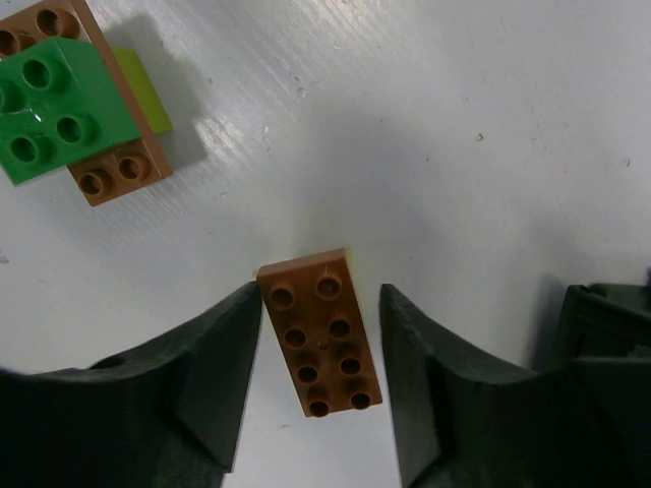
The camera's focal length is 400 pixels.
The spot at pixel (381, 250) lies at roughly 180 millimeters from the camera.
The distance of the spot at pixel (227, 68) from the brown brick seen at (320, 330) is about 105 millimeters.
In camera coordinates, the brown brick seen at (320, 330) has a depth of 140 millimeters.
